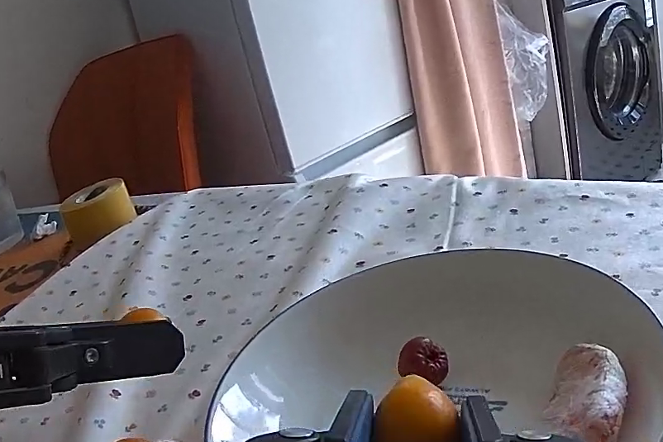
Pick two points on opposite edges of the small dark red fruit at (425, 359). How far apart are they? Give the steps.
True span ≈ 2.5 cm
Edges: (399, 353), (448, 365)
Span in pixels = √((448 − 399)² + (365 − 353)²) = 50 px
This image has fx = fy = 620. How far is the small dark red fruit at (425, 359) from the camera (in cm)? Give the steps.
Depth = focal length × true span ÷ span in pixels = 620 × 2.5 ÷ 50 = 31.0 cm
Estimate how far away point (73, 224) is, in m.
0.584
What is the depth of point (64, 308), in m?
0.470
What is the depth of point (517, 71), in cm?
147.9
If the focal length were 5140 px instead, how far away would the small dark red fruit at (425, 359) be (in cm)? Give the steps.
Depth = focal length × true span ÷ span in pixels = 5140 × 2.5 ÷ 50 = 257.0 cm
